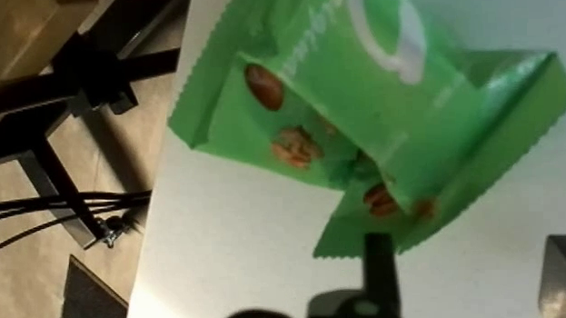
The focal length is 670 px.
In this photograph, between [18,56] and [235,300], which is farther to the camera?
[18,56]

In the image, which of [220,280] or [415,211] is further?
[220,280]

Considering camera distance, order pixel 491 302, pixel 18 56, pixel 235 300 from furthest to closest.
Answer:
pixel 18 56 → pixel 235 300 → pixel 491 302

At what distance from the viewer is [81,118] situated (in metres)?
1.749

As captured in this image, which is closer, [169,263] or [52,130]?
[169,263]

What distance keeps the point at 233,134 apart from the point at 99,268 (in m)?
1.853

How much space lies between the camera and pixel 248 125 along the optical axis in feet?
0.603

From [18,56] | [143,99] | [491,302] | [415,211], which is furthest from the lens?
[143,99]

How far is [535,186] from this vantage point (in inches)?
6.84

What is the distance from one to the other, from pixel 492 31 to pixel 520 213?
50mm

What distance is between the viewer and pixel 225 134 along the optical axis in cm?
18.8

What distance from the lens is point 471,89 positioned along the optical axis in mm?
140

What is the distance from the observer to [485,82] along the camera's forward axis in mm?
140

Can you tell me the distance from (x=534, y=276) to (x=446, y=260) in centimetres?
2.7

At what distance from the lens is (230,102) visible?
182mm

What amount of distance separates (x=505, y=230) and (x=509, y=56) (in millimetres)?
60

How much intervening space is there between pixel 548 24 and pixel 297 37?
0.061 meters

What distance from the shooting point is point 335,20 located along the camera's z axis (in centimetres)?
15.3

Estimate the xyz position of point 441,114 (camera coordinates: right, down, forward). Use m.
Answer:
(0.035, -0.010, 0.146)

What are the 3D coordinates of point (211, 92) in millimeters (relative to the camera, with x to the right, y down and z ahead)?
(-20, -19, 193)

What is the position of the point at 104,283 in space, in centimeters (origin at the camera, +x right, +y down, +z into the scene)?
(-51.1, 35.8, 194.9)

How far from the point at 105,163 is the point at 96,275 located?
39.5cm

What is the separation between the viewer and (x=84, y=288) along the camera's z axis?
2.017m
